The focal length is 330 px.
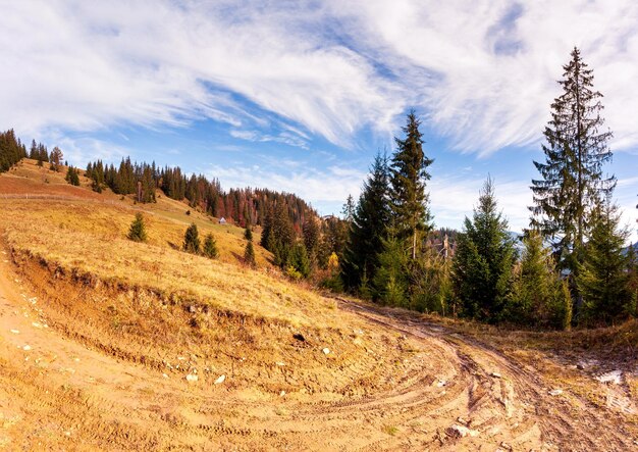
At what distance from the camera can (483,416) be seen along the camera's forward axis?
647 cm

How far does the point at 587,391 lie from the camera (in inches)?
299

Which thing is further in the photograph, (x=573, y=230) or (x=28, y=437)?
(x=573, y=230)

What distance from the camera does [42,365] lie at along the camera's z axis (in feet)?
21.0

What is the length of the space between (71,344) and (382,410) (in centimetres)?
698

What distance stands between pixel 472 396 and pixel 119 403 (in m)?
7.06

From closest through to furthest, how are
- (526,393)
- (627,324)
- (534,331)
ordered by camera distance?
(526,393) < (627,324) < (534,331)

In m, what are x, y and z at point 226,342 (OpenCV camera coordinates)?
(-2.37, 2.98, 8.52)

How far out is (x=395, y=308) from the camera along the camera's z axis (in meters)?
18.7

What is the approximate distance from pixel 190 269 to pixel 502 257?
46.2 feet

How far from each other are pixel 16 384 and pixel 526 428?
8.99 m

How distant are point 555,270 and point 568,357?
36.9 ft

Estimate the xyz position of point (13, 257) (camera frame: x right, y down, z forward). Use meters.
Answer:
(-11.08, 1.15, 12.06)

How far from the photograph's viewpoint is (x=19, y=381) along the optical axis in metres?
5.75

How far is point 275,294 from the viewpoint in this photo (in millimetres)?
12930

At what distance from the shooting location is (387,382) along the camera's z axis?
802cm

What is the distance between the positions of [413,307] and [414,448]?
46.8 ft

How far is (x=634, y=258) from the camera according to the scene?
13688 millimetres

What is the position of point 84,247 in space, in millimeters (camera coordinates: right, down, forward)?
(-9475, 863, 13406)

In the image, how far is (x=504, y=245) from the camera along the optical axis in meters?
15.9

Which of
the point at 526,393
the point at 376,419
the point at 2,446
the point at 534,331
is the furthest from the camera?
the point at 534,331

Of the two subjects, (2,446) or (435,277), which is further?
(435,277)

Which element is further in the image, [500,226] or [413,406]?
[500,226]
